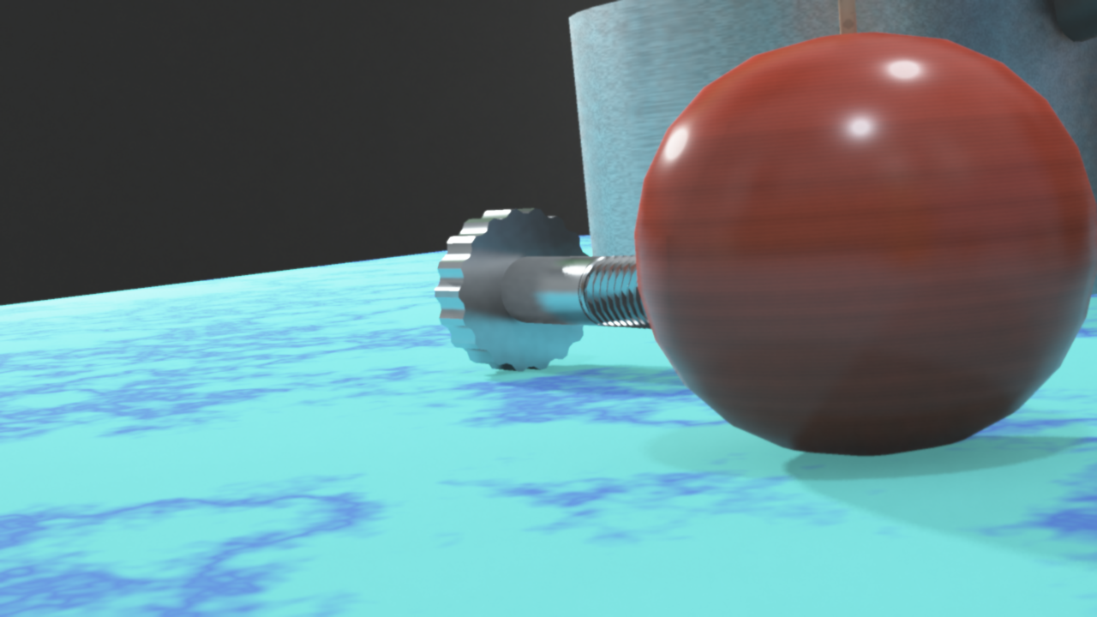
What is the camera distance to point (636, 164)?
1.690 ft

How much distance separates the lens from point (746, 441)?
0.283 metres

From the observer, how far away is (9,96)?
366.3 centimetres

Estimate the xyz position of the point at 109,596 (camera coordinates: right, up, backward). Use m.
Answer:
(-0.051, -0.033, -0.203)

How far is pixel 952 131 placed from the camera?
9.17 inches

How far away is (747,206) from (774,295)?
0.041 ft

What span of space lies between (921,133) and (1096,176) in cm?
29.8

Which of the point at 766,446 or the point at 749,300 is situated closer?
the point at 749,300

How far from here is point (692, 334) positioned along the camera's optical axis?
24.7cm

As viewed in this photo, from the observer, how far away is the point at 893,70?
0.783 ft

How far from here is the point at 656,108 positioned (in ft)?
1.658

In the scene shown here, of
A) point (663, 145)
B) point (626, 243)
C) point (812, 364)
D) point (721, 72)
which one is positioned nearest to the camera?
point (812, 364)

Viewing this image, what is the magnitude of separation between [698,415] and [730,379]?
2.87 inches

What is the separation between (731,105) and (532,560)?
7.5 centimetres

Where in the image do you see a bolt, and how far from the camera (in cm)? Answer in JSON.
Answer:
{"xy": [530, 290], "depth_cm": 39.6}

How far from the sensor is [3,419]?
1.285ft

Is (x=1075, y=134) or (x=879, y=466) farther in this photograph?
(x=1075, y=134)

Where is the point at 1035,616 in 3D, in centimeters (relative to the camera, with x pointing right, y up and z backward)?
(4.6, -2.9, -16.5)
